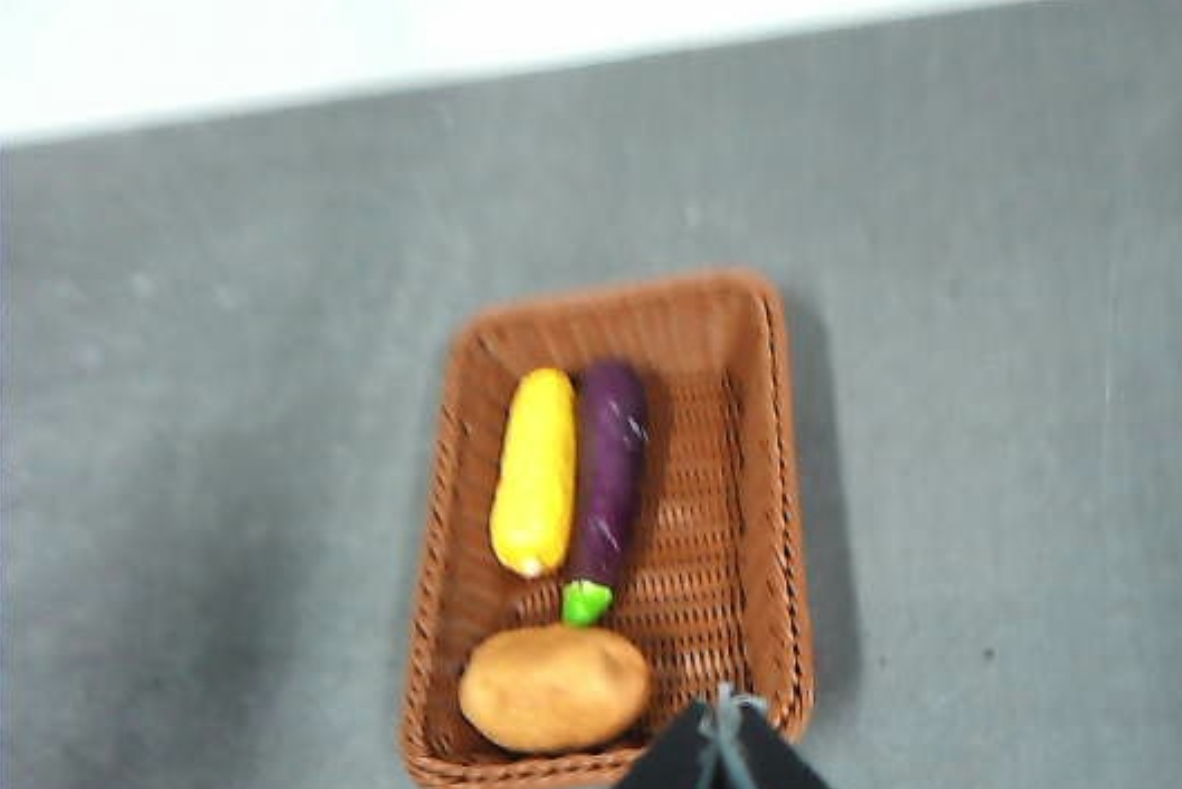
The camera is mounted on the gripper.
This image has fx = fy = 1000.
**Can you tell how far the tan-brown potato at (555,687) is from the camera?**
Somewhere near 462 millimeters.

**longest dimension the tan-brown potato at (555,687)**
Approximately 90 millimeters.

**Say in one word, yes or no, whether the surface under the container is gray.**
Yes

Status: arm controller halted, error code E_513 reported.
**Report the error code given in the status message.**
E_513

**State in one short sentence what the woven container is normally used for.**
It is normally used for holding or carrying items such as food.

**Is the tan-brown potato at (555,687) small enough across to fit a 50 millimeters opening?**
no

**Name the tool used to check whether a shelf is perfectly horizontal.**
A spirit level

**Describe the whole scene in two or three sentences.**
A brown woven basket sits on a gray surface and holds a yellow corn-like item, a purple eggplant and a tan potato. The tips of a dark gripper reach in at the bottom edge, and a bright white area runs across the top left.

